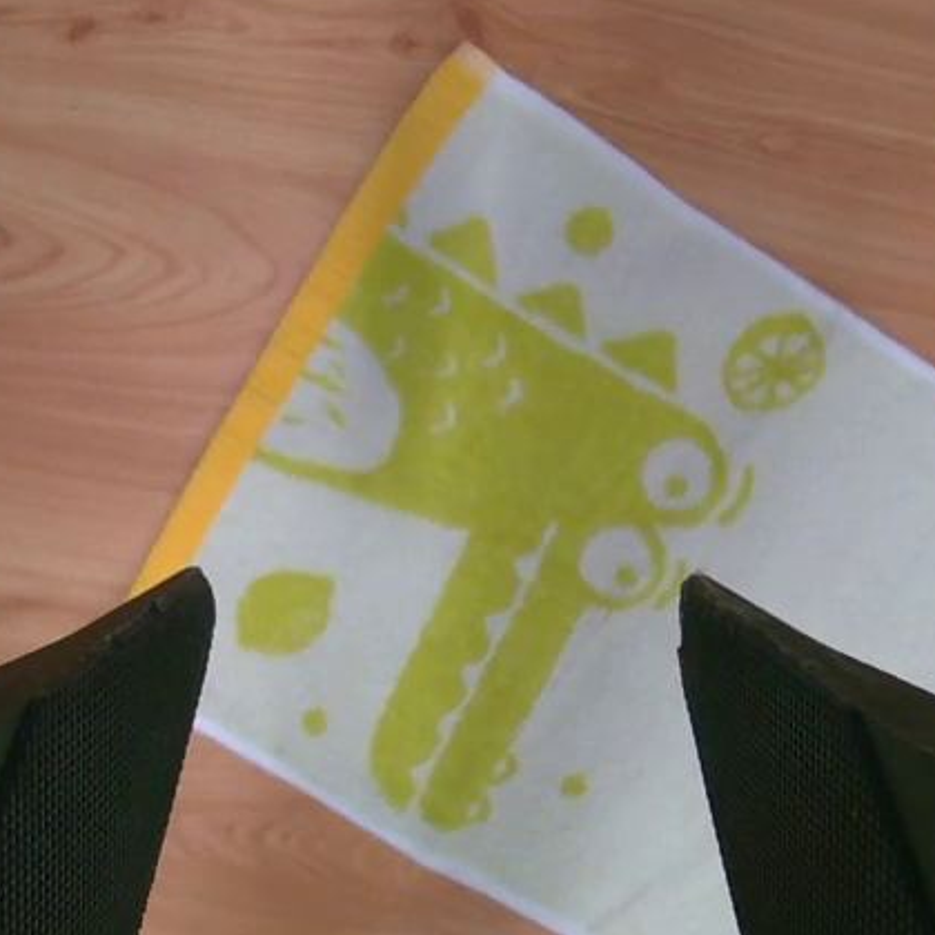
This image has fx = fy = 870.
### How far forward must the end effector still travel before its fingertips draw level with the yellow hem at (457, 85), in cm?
17.7cm.

